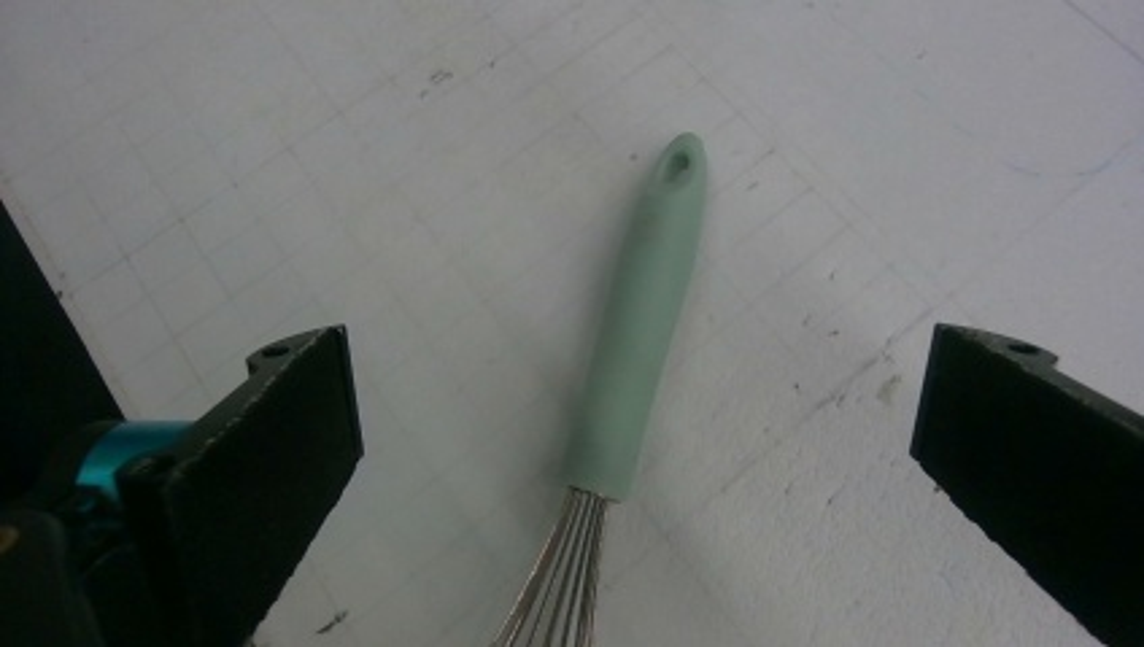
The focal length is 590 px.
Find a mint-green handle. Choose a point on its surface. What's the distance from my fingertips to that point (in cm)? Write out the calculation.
Where the fingertips would meet: at (617, 357), depth ≈ 11.2 cm
Mint-green handle: at (656, 257), depth ≈ 18.2 cm
Ahead = object depth − fingertip depth = 18.2 − 11.2 = 7.0 cm
Right of the fingertips ≈ 1.8 cm
Down from the fingertips ≈ -2.7 cm
Straight-line distance = √(ahead² + right² + down²) = √(7.0² + 1.8² + (-2.7)²) = 7.7 cm
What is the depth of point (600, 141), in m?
0.219
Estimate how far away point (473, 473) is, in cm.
19.1
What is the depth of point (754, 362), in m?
0.196
